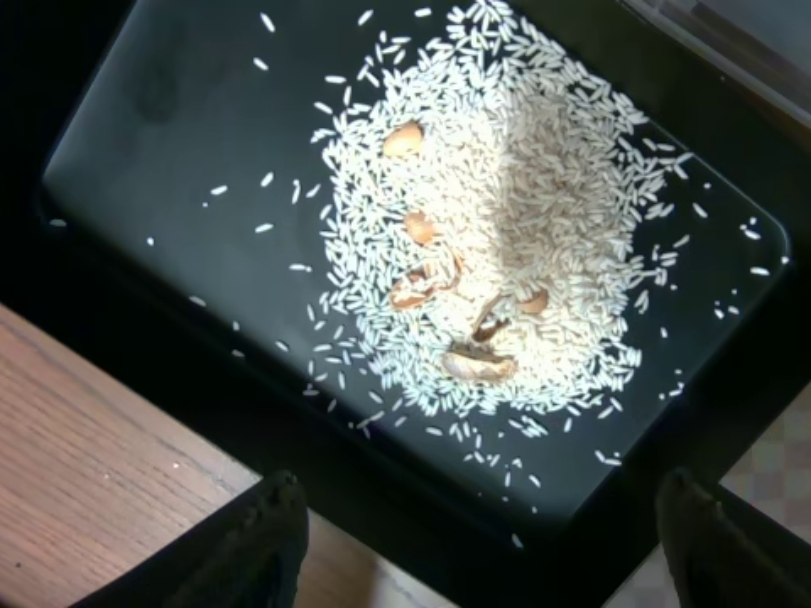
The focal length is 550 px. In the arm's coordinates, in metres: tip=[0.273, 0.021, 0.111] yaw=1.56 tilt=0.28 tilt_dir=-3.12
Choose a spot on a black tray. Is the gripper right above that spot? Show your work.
Black tray: pixel (80, 277)
Going straight down, the gripper lands at: (477, 340)
Error right in the image ≈ -0.151 m
Error up in the image ≈ 0.022 m
Image right, in the arm's axes = (cos(yaw), sin(yaw)) = (cos(1.56), sin(1.56)) = (0.011, 1.000)
Image up, in the arm's axes = (-sin(yaw), cos(yaw)) = (-1.000, 0.011)
Move = error right · image right + error up · image up = -0.151 · (0.011, 1.000) + 0.022 · (-1.000, 0.011) = (-0.024, -0.151) m
Target = tip + move = (0.273, 0.021) + (-0.024, -0.151) = (0.249, -0.130) m
Length of the move = √((-0.024)² + (-0.151)²) = 0.153 m
Lined up (within 0.02 m)? 0.153 ≥ 0.02, so no
